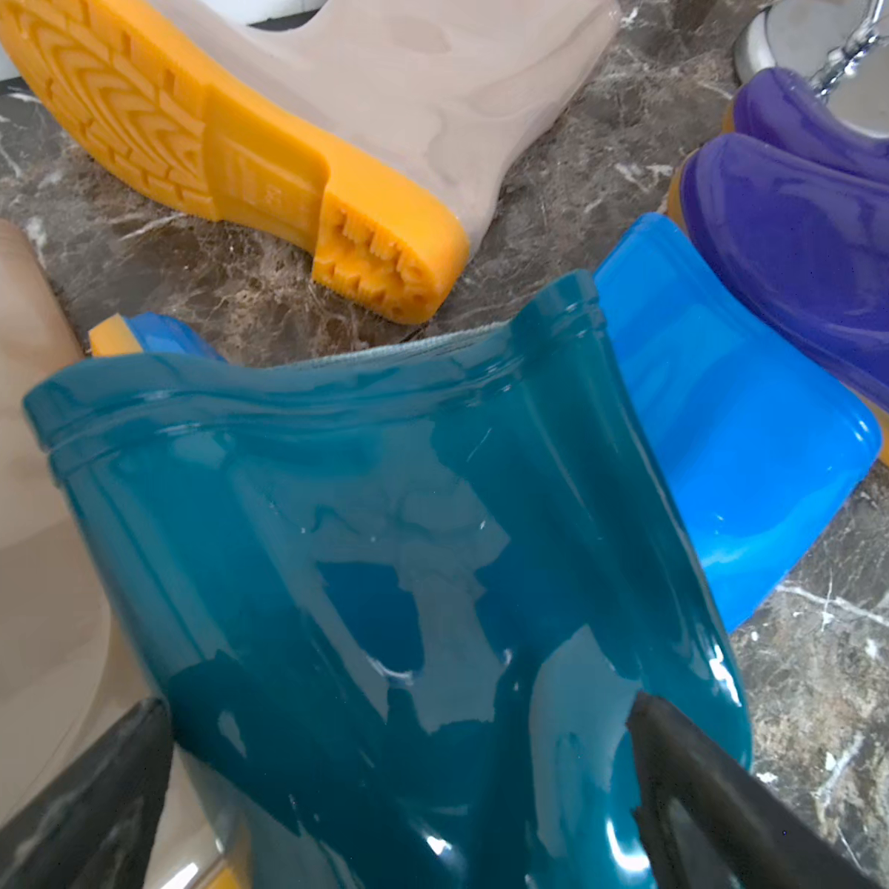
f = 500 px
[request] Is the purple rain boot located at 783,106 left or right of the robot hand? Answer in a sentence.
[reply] In this image, the purple rain boot located at 783,106 sits on the gripper's right.
